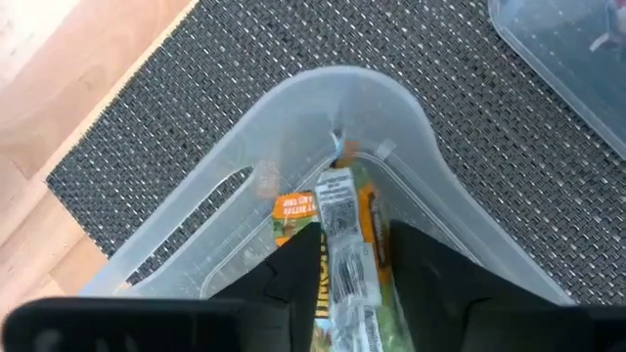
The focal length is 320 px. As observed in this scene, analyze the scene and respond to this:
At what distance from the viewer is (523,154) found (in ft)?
0.458

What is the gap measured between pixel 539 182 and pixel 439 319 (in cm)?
10.6

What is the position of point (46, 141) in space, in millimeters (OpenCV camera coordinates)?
(-151, -21, 175)

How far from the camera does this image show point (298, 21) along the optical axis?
15.3 centimetres

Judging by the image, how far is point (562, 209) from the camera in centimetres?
13.8

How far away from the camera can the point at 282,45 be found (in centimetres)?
15.5

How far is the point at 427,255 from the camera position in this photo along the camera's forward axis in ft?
0.249

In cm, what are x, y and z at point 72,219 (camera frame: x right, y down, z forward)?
(-13.5, 2.2, 17.5)

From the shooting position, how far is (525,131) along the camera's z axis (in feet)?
0.457

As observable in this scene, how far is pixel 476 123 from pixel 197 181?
5.44 inches

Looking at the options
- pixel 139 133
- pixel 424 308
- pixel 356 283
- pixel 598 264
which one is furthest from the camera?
pixel 139 133

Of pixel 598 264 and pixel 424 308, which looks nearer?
pixel 424 308

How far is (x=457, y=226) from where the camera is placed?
0.145m

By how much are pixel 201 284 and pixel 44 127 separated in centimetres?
12.5

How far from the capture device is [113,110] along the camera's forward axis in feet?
0.555

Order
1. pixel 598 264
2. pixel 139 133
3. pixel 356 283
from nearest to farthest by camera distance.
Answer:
1. pixel 356 283
2. pixel 598 264
3. pixel 139 133

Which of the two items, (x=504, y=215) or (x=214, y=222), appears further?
(x=214, y=222)

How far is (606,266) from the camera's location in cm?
13.6

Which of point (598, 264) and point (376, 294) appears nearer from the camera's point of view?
point (376, 294)

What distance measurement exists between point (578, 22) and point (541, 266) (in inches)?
4.23

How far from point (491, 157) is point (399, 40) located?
0.068 meters

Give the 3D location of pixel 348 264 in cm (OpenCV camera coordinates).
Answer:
(1.0, 2.6, 9.7)

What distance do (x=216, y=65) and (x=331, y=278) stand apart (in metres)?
0.121
